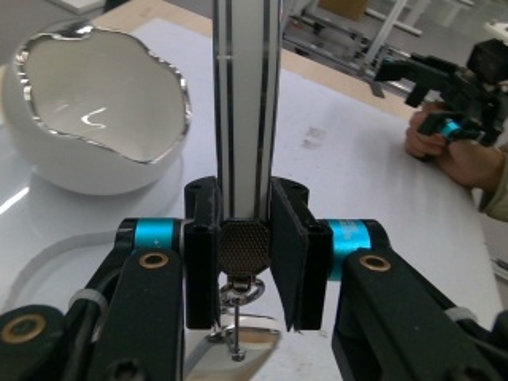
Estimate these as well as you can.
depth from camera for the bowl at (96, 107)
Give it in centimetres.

About 28.8 centimetres

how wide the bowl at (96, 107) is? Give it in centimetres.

About 12.2 centimetres

